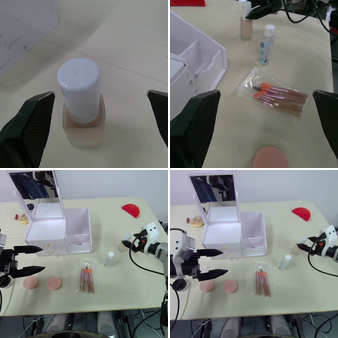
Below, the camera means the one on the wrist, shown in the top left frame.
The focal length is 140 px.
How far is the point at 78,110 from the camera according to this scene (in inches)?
3.72

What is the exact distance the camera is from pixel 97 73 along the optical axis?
0.270ft

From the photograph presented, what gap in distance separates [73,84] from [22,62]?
18.2 centimetres

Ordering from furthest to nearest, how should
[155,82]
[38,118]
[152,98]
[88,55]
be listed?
[88,55] > [155,82] > [152,98] > [38,118]

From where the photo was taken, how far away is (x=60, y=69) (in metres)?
0.087

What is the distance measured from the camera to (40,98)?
3.01 inches

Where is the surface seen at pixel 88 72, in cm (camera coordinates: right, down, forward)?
(0.2, -0.7, 8.3)

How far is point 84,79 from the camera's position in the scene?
80mm

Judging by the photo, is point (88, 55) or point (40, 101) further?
point (88, 55)

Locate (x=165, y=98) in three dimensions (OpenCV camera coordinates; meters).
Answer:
(0.047, 0.008, 0.078)

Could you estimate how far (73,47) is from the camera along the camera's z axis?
243 mm

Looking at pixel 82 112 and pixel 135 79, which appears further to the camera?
pixel 135 79

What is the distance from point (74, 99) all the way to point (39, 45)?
19.9 cm

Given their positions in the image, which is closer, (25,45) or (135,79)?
(135,79)

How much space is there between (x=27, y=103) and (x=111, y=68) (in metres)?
0.156

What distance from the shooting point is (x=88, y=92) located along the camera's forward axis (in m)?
0.081

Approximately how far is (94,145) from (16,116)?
92 millimetres

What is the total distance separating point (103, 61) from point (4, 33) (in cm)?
14.8

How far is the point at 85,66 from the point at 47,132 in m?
0.046

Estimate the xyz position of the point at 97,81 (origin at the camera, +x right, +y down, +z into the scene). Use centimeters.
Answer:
(0.8, -0.2, 8.1)

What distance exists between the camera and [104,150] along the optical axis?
12.8cm

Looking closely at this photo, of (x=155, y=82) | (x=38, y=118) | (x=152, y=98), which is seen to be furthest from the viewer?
(x=155, y=82)

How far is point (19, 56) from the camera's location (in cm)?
23.1
